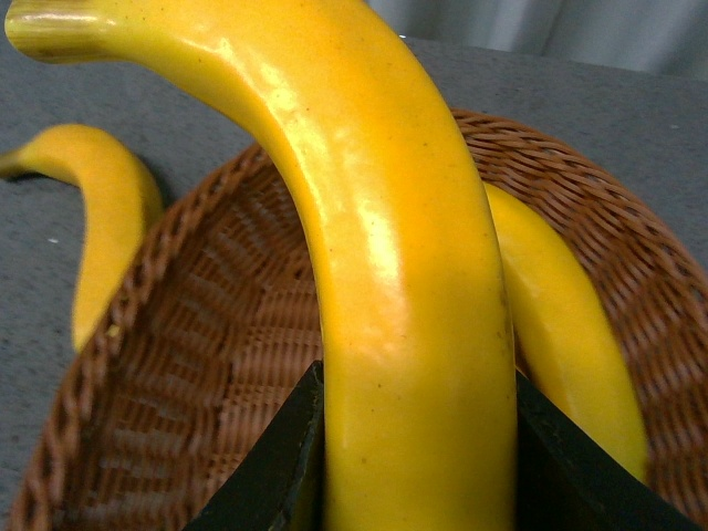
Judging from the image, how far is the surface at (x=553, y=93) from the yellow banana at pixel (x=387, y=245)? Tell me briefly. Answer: About 37.2 cm, straight-line.
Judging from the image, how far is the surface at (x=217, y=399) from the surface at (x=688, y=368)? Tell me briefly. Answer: About 21.0 cm, straight-line.
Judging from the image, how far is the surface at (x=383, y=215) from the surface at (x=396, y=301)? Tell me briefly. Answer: About 1.4 cm, straight-line.
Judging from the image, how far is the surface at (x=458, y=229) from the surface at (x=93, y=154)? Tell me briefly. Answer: About 26.4 cm, straight-line.
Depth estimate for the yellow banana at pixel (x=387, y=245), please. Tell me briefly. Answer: About 7.0 cm.
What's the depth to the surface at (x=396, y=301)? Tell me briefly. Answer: 6.9 cm, roughly.
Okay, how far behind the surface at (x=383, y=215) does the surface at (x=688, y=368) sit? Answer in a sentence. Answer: The surface at (x=688, y=368) is farther by 11.5 cm.
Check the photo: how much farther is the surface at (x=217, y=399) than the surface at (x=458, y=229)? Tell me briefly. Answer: 13.8 cm farther.
